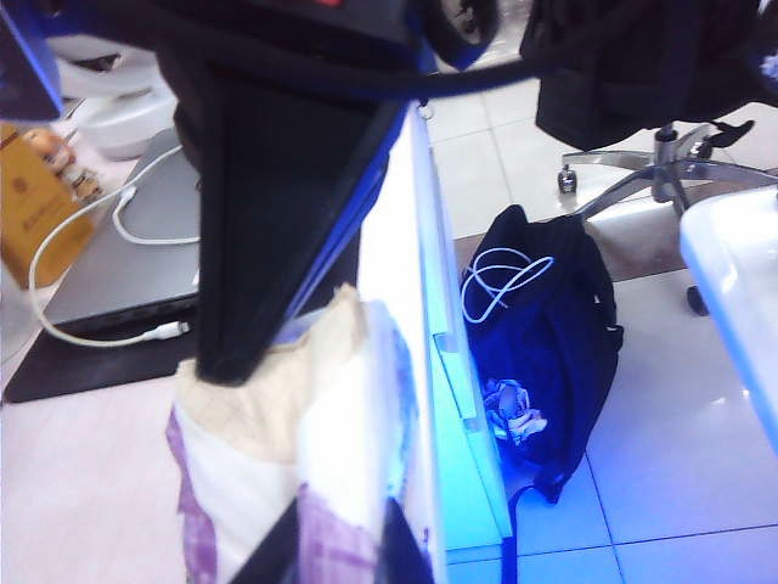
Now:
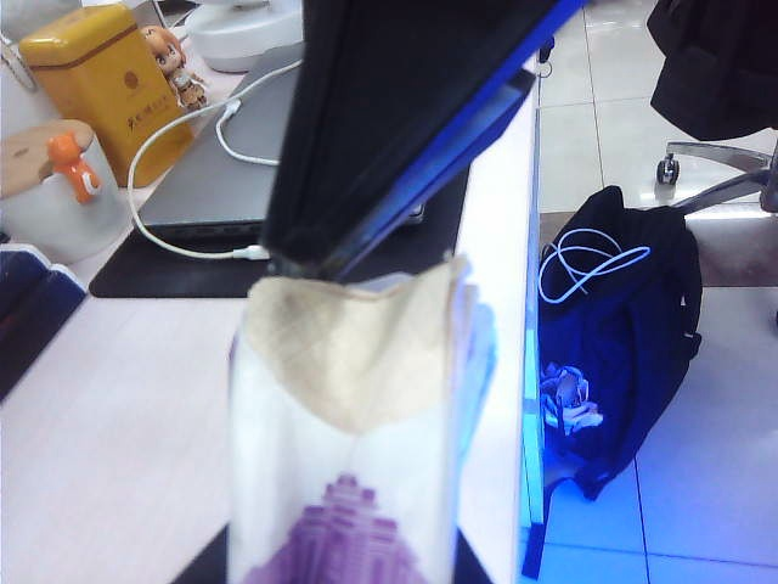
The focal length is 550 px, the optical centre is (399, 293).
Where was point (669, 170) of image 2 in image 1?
[568, 180]
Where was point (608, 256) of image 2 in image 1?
[519, 269]
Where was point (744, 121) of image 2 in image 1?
[619, 126]
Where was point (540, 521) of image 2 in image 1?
[509, 534]
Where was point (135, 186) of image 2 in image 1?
[37, 286]
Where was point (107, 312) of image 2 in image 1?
[25, 416]
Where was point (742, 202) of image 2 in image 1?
[636, 198]
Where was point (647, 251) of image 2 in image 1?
[550, 260]
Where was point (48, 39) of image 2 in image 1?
out of view
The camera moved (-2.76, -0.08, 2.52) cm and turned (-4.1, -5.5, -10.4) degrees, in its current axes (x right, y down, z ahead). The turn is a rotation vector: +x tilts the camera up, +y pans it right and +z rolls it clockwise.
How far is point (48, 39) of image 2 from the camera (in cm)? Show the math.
Same point in image 1: out of view, so can't triangulate
Estimated depth ~ 43.3 cm
